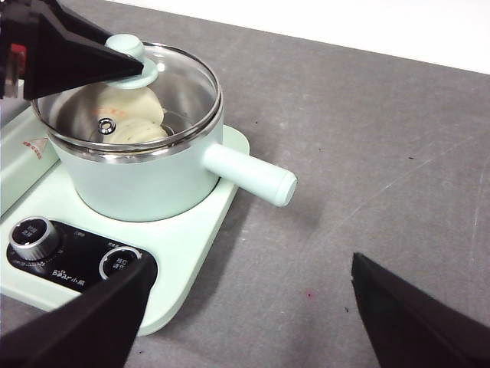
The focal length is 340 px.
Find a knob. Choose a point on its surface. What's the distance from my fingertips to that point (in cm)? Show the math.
Where the fingertips would meet: at (253, 265), depth ≈ 12.3 cm
Knob: at (34, 238), depth ≈ 28.5 cm
Ahead = object depth - fingertip depth = 28.5 - 12.3 = 16.2 cm
Right of the fingertips ≈ -17.9 cm
Down from the fingertips ≈ 1.6 cm
Distance = √(ahead² + right² + down²) = √(16.2² + (-17.9)² + 1.6²) = 24.2 cm
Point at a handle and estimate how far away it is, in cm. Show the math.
Position in the image: (261, 178)
Edges: (206, 150), (292, 193)
Size in the image = √((292 - 206)² + (193 - 150)²) = 96 px
Physical size ≈ 8.4 cm
Depth = focal length × physical size / size in the image = 340 × 8.4 / 96 = 29.8 cm
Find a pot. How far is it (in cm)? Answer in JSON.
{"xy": [132, 175], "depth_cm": 27.8}
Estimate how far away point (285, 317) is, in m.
0.33
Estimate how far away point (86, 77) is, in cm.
25.5
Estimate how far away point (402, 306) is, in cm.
8.6
